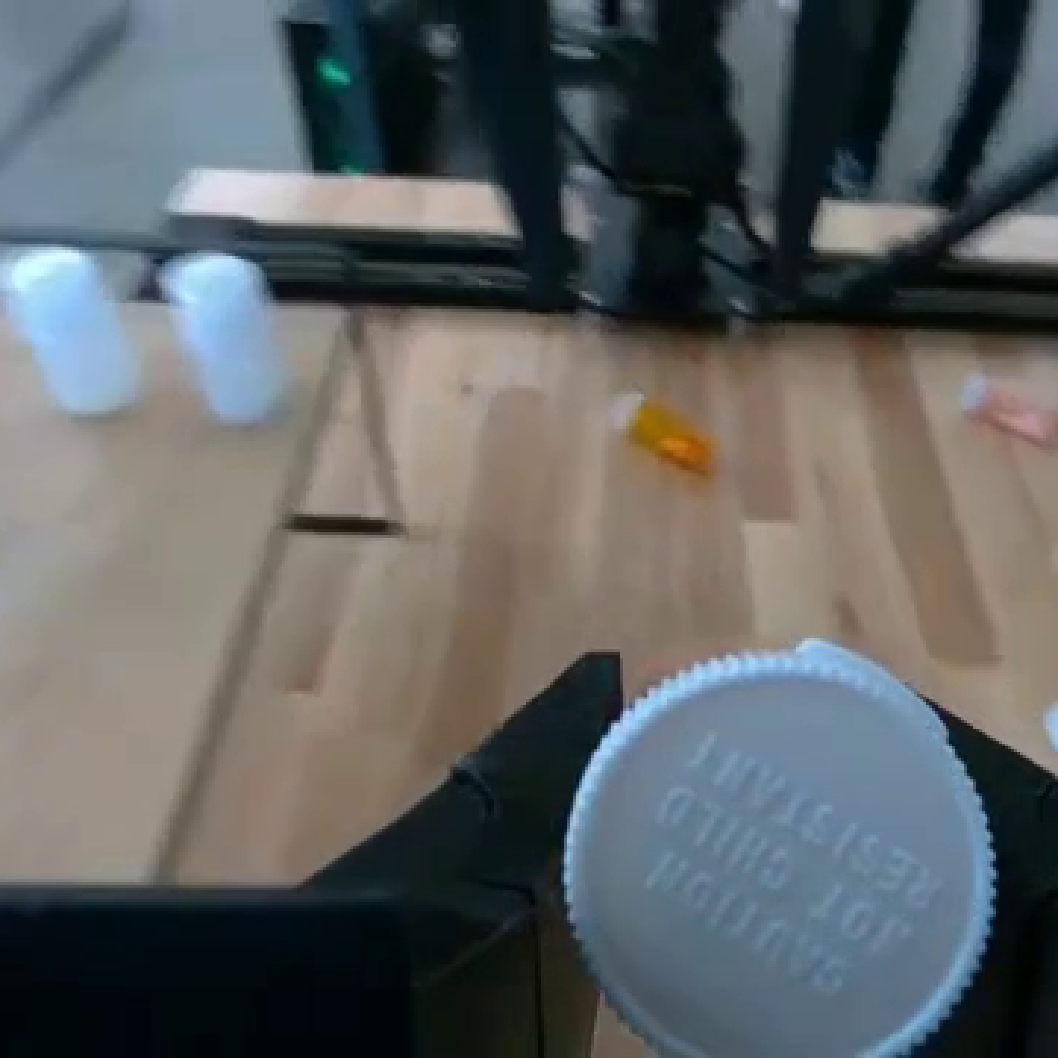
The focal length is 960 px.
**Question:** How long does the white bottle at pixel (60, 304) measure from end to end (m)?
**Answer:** 0.066 metres

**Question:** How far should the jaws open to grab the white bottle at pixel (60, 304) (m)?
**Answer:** 0.032 metres

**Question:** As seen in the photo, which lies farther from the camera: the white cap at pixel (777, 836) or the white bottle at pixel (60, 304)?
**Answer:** the white bottle

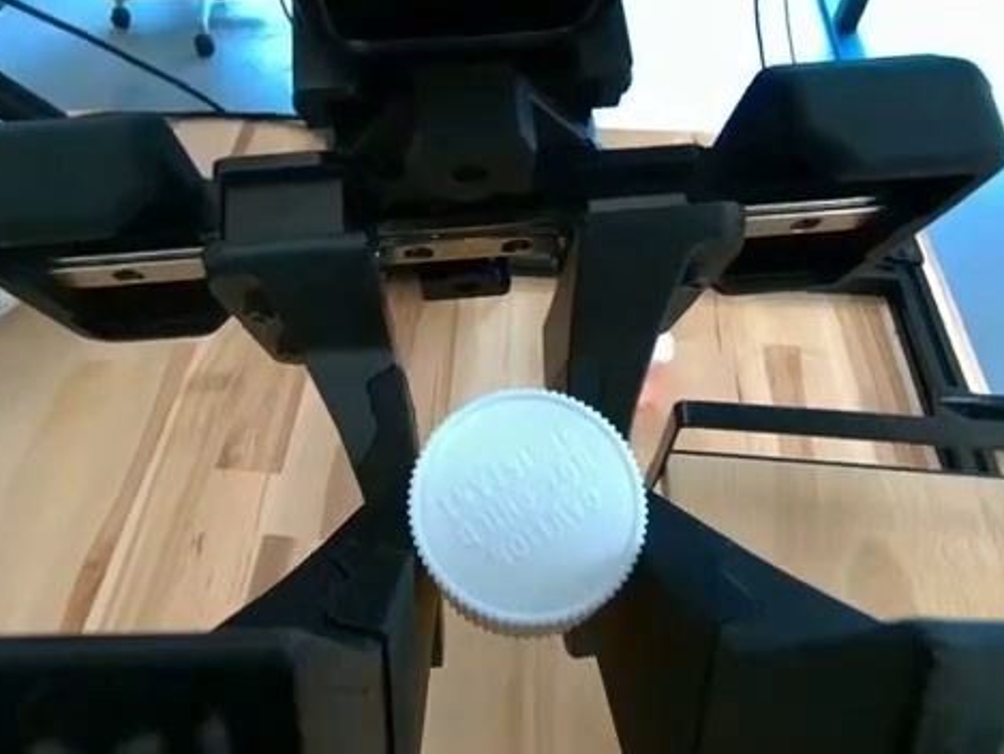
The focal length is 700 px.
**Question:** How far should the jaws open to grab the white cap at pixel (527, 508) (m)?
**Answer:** 0.026 metres

